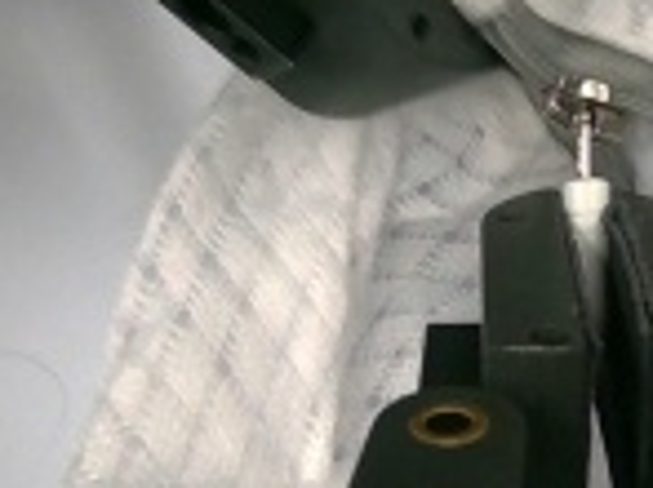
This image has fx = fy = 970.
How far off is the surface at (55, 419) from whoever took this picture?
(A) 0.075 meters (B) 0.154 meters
B

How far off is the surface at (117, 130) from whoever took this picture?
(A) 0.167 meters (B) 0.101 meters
A

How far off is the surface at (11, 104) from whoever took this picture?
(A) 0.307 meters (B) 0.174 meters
B

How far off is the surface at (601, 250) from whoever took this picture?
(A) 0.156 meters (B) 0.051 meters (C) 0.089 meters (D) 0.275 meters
C

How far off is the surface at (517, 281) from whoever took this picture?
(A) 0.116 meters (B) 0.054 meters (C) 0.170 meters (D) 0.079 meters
D

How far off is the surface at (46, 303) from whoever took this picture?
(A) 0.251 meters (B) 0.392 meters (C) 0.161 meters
C

